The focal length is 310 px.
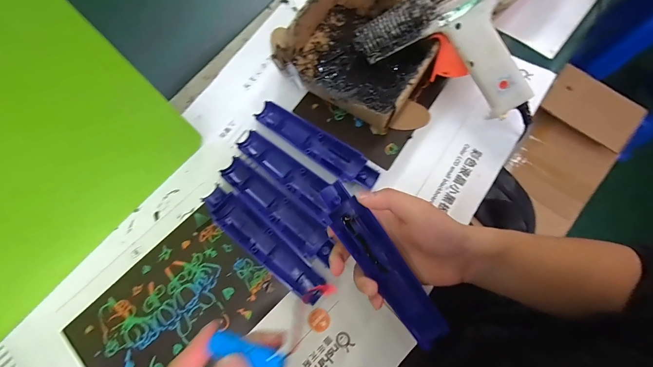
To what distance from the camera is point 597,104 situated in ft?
2.630

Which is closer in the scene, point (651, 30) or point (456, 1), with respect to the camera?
point (456, 1)

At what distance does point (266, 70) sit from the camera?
41.6 centimetres

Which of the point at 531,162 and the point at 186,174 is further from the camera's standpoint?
the point at 531,162

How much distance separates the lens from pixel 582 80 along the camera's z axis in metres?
0.801

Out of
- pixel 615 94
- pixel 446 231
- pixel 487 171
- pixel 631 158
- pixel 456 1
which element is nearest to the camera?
pixel 446 231

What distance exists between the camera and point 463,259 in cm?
26.5

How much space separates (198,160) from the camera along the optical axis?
0.384 metres

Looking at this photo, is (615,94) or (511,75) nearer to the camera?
(511,75)

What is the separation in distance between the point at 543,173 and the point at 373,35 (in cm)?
67.9

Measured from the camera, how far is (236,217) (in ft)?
1.179

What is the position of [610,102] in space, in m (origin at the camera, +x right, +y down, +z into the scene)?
(0.731, -0.207, 0.796)

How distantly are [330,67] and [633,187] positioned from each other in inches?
48.70

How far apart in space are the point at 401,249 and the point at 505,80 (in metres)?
0.216

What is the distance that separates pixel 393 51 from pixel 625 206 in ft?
3.868

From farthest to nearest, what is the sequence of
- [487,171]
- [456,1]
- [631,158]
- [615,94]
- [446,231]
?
1. [631,158]
2. [615,94]
3. [487,171]
4. [456,1]
5. [446,231]

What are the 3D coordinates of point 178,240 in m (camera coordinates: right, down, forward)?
(-0.171, 0.066, 0.358)

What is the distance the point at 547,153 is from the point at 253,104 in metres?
0.774

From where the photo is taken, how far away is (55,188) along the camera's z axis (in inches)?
19.57

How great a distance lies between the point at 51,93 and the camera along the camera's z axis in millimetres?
518

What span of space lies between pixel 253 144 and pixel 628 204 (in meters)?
1.304

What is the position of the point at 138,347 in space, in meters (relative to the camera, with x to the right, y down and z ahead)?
(-0.198, 0.173, 0.326)

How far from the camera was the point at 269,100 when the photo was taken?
0.403 metres
